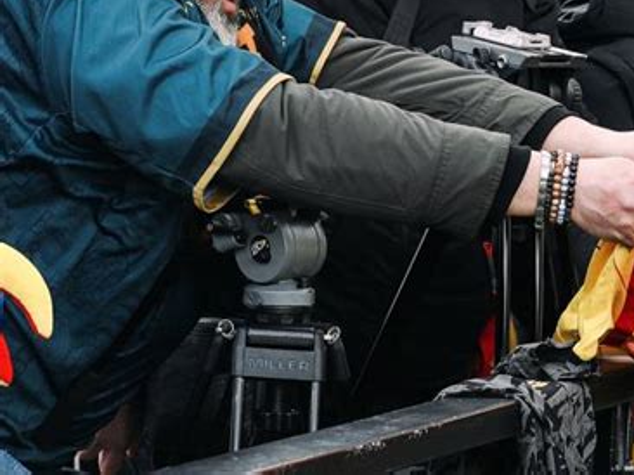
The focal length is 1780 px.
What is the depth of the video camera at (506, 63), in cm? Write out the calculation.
Edges: (437, 49), (582, 109)
Real size ≈ 31.0 cm
Size in pixels = √((582 − 437)² + (109 − 49)²) = 157 px
Depth = focal length × real size / size in pixels = 1780 × 31.0 / 157 = 351.5 cm
